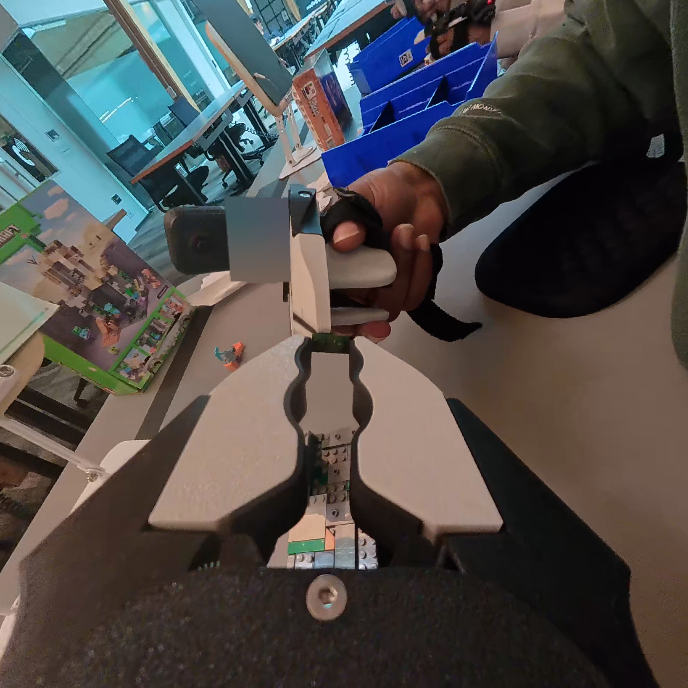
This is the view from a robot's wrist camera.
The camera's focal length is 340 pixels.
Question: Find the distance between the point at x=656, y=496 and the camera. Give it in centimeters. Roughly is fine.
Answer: 18

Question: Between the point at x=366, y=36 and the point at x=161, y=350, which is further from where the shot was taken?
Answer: point at x=366, y=36

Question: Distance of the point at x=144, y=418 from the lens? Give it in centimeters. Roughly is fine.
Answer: 47

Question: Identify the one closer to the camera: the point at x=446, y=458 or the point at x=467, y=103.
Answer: point at x=446, y=458

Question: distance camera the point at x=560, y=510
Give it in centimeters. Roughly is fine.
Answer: 7

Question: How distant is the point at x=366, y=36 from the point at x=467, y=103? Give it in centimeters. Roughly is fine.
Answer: 266

